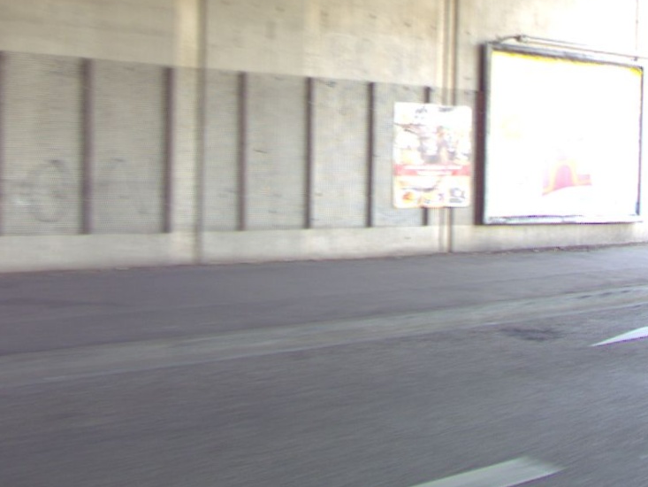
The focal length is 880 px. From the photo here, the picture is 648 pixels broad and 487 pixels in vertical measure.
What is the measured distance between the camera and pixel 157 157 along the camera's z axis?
1067cm

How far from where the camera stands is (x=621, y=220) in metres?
15.8

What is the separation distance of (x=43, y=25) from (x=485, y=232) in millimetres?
7432

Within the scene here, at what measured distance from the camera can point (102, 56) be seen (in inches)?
400

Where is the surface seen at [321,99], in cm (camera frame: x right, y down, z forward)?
(-4, -190, 1199)

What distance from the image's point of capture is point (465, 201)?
13665mm

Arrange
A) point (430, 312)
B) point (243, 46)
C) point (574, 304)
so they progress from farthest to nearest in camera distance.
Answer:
point (243, 46) > point (574, 304) > point (430, 312)

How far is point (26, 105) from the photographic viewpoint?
9.71 metres

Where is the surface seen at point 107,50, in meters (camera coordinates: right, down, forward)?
(-2.59, -2.20, 10.20)

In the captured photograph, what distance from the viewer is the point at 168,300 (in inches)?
331

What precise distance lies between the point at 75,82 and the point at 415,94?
17.0 ft

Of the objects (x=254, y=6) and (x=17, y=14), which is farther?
(x=254, y=6)

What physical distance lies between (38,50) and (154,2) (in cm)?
158

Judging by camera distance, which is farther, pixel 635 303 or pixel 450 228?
pixel 450 228

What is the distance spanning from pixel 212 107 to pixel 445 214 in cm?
423

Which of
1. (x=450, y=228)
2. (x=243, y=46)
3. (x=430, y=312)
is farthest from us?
(x=450, y=228)

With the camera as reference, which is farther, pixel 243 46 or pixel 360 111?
pixel 360 111

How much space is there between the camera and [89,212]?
33.6 ft

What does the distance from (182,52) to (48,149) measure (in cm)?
211

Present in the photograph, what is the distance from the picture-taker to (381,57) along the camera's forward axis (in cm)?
1254

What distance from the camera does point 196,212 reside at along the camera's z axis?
1111 cm

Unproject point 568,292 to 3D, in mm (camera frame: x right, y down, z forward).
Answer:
(2709, 508, 10049)

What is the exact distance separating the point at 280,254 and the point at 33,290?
3952mm
